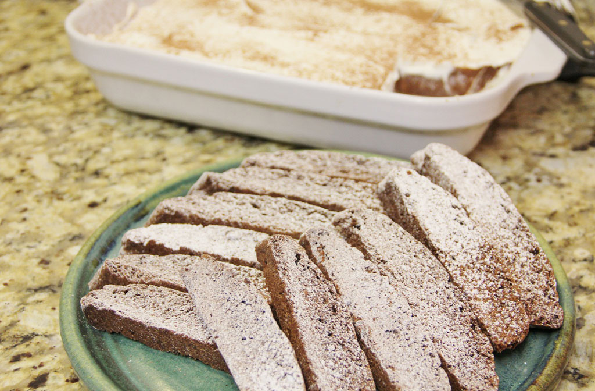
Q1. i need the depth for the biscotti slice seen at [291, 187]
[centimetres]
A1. Roughly 46.1 cm

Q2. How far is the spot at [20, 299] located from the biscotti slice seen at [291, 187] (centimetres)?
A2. Roughly 16.3 cm

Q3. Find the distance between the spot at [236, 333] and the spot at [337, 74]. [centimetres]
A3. Roughly 23.0 cm

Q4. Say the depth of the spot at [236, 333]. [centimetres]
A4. Roughly 37.8 cm

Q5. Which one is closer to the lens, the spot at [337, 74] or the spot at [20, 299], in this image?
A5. The spot at [20, 299]

